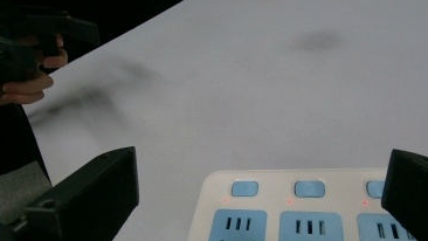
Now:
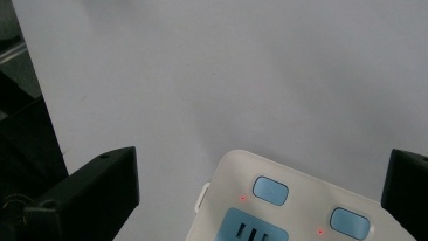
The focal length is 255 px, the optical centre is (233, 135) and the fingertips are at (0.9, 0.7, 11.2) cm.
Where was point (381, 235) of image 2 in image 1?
[335, 188]
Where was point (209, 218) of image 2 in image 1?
[202, 222]
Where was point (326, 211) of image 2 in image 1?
[289, 186]
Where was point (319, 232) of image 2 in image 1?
[289, 202]
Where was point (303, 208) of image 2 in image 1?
[272, 191]
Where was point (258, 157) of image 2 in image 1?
[231, 171]
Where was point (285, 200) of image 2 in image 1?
[258, 190]
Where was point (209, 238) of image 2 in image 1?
[205, 237]
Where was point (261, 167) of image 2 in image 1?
[234, 177]
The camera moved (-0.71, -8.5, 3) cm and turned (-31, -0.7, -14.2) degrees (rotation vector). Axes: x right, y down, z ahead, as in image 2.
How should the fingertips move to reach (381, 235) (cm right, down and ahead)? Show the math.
Match in image 1: (335, 188)
Lens distortion: small
Corrected for the turn = (335, 188) rotated by (31, 0.7, 14.2) degrees = (341, 73)
Shift in y = 73 - 235 = -162 px
Pixels from centre = 73 - 135 = -62 px
Depth = (focal length × move down - pixels from centre × move ahead) / shift = (255 × (-8.5) - (-62) × 3) / (-162) = (-2167.5 - (-186)) / (-162) = -1981.5 / (-162) = 12.2 cm
Right of the camera = (x - centre x) × depth / focal length = (381 - 233) × 12.2 / 255 = 7.1 cm
Down from the camera = (y - centre y) × depth / focal length = (235 - 135) × 12.2 / 255 = 4.8 cm
Offset = (right, down, depth) - fingertips = (7.1, 4.8, 12.2) - (0.9, 0.7, 11.2) = (6.2, 4.1, 1.0) cm
Would closing now pinch that exact spot? no
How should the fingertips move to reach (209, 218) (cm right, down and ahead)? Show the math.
Match in image 1: (202, 222)
Lens distortion: small
Corrected for the turn = (202, 222) rotated by (31, 0.7, 14.2) degrees = (203, 72)
Shift in y = 72 - 218 = -146 px
Pixels from centre = 72 - 135 = -63 px
Depth = (focal length × move down - pixels from centre × move ahead) / shift = (255 × (-8.5) - (-63) × 3) / (-146) = (-2167.5 - (-189)) / (-146) = -1978.5 / (-146) = 13.6 cm
Right of the camera = (x - centre x) × depth / focal length = (209 - 233) × 13.6 / 255 = -1.3 cm
Down from the camera = (y - centre y) × depth / focal length = (218 - 135) × 13.6 / 255 = 4.4 cm
Offset = (right, down, depth) - fingertips = (-1.3, 4.4, 13.6) - (0.9, 0.7, 11.2) = (-2.2, 3.7, 2.4) cm
Would closing now pinch that exact spot? no
